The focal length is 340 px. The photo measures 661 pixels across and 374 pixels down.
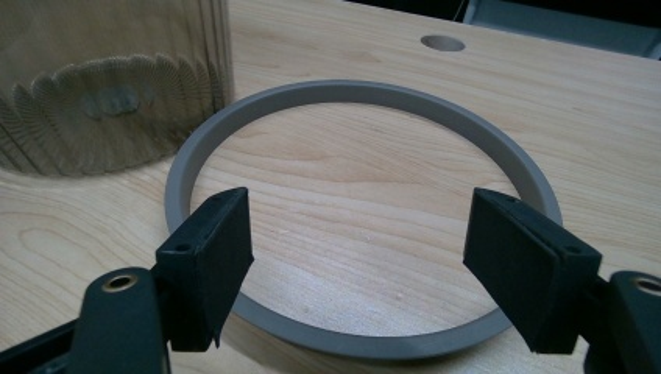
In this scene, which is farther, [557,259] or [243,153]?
[243,153]

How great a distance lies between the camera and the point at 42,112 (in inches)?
6.46

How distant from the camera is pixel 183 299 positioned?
2.64 inches

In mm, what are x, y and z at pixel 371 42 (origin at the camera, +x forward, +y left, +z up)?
(367, -46, 157)

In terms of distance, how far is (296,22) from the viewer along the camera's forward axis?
15.92 inches

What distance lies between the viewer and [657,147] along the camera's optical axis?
24.8 cm

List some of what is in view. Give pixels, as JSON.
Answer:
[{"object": "ring", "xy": [359, 334]}]

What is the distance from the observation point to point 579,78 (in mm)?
330

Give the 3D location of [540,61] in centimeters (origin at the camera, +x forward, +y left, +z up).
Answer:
(35.6, -22.3, 13.3)

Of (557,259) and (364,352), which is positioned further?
(364,352)

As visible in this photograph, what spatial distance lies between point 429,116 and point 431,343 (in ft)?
0.585

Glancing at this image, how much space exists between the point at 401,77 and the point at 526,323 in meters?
0.271

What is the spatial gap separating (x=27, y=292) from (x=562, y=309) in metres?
0.191

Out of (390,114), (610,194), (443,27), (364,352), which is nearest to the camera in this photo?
(364,352)

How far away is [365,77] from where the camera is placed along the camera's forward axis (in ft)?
1.004

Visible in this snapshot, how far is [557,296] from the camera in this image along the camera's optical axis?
6.6 centimetres

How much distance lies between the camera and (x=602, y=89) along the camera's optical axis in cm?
31.4

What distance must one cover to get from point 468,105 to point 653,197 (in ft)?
0.439
